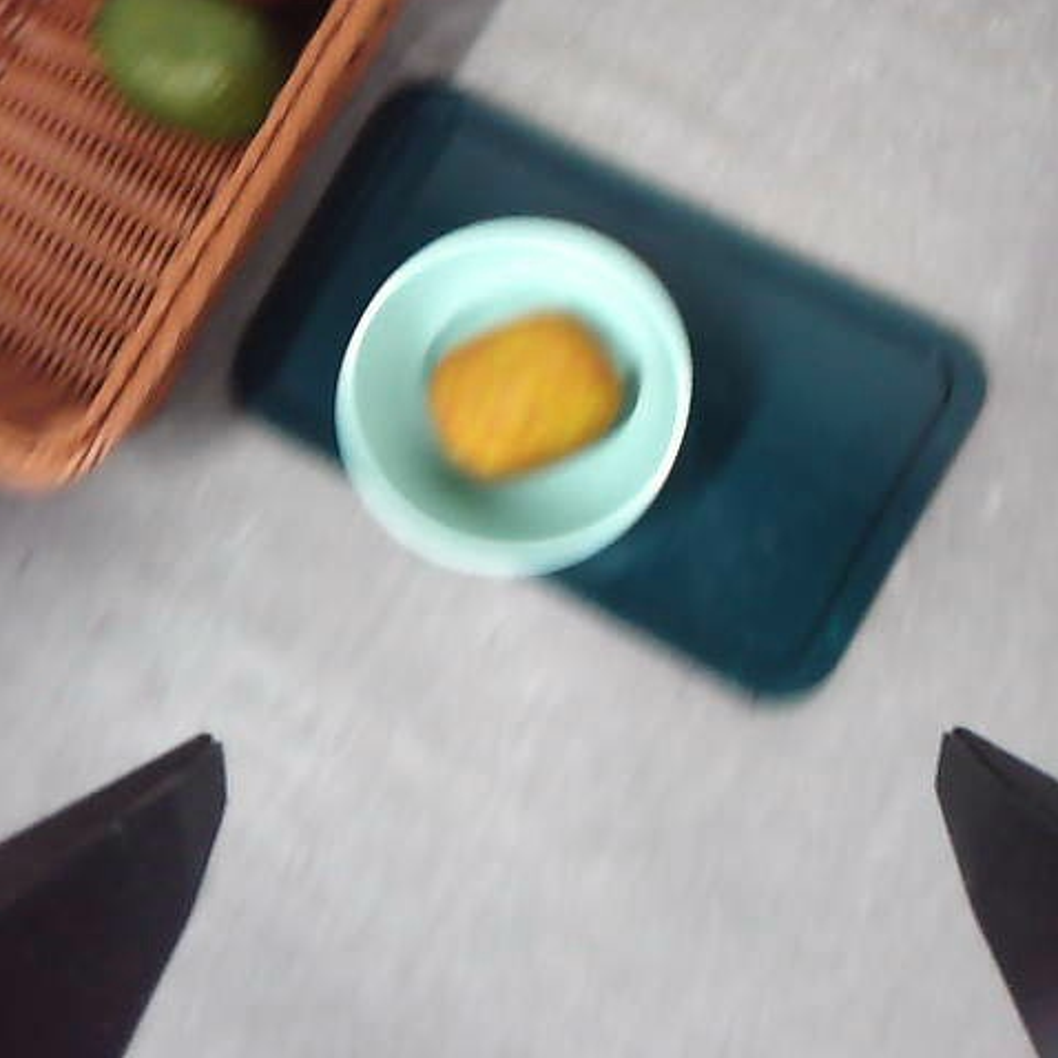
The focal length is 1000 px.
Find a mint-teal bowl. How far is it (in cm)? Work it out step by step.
Position in the image: (488, 273)
Edges: (337, 396), (689, 396)
Apparent size = 689 − 337 = 352 px
Real size ≈ 12.1 cm
Distance from the camera = focal length × real size ÷ apparent size = 1000 × 12.1 ÷ 352 = 34.4 cm
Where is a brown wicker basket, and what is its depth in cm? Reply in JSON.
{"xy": [49, 237], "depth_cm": 41.4}
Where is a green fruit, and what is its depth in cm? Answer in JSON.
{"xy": [193, 60], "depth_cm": 36.3}
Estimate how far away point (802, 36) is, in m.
0.402
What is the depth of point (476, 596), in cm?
39.4
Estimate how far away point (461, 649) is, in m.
0.392
